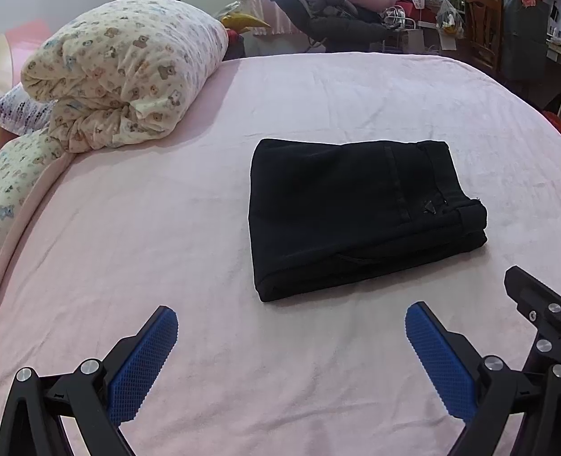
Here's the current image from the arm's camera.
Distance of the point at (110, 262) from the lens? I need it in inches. Close to 14.4 inches.
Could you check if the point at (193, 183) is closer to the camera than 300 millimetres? no
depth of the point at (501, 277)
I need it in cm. The camera is 27.8 centimetres from the point at (501, 277).
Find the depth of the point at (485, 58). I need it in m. Its depth is about 1.227 metres.
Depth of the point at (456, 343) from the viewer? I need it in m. Maybe 0.076 metres.
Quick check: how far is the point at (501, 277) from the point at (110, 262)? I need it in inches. Around 21.9 inches, point to point.
